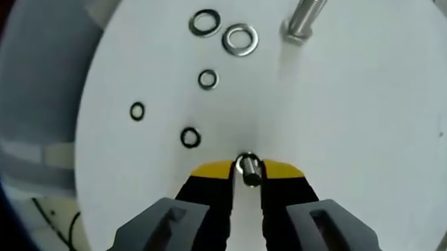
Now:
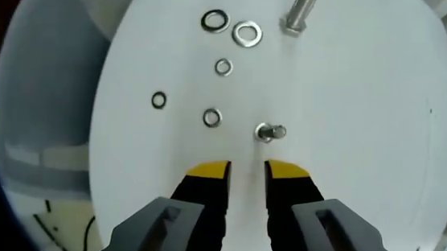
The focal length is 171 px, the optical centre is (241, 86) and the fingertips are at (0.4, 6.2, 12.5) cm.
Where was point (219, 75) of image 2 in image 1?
[203, 88]
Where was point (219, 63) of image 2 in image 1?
[203, 74]
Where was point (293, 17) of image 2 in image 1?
[296, 22]
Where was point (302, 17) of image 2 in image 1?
[308, 22]
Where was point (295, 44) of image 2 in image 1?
[297, 54]
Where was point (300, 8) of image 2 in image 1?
[305, 12]
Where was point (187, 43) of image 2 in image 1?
[172, 48]
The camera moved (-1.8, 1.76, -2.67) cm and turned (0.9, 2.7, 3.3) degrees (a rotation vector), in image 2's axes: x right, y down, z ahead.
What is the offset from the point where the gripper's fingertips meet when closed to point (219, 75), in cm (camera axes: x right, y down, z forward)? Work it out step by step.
In image 1: (203, 88)
Lens distortion: small
Corrected for the turn = (203, 88) rotated by (-0.9, -2.7, -3.3) degrees = (195, 93)
Parallax in x = 195 - 219 = -24 px
Pixels from centre = 195 - 241 = -46 px
Depth = (focal length * move right - pixels from centre * move ahead) / parallax = (171 * (-1.8) - (-46) * (-2.67)) / (-24) = (-307.8 - 122.82) / (-24) = -430.62 / (-24) = 17.9 cm
Right of the camera = (x - centre x) * depth / focal length = (219 - 241) * 17.9 / 171 = -2.3 cm
Down from the camera = (y - centre y) * depth / focal length = (75 - 86) * 17.9 / 171 = -1.2 cm
From the fingertips = (right, down, depth) - fingertips = (-2.3, -1.2, 17.9) - (0.4, 6.2, 12.5) = (-2.7, -7.4, 5.4) cm
If I closed now, would that point be between the fingertips? no
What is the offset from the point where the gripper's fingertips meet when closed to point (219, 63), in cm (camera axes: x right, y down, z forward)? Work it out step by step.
In image 1: (203, 74)
Lens distortion: small
Corrected for the turn = (203, 74) rotated by (-0.9, -2.7, -3.3) degrees = (194, 79)
Parallax in x = 194 - 219 = -25 px
Pixels from centre = 194 - 241 = -47 px
Depth = (focal length * move right - pixels from centre * move ahead) / parallax = (171 * (-1.8) - (-47) * (-2.67)) / (-25) = (-307.8 - 125.49) / (-25) = -433.29 / (-25) = 17.3 cm
Right of the camera = (x - centre x) * depth / focal length = (219 - 241) * 17.3 / 171 = -2.2 cm
Down from the camera = (y - centre y) * depth / focal length = (63 - 86) * 17.3 / 171 = -2.3 cm
From the fingertips = (right, down, depth) - fingertips = (-2.2, -2.3, 17.3) - (0.4, 6.2, 12.5) = (-2.6, -8.5, 4.8) cm
If I closed now, would that point be between the fingertips? no
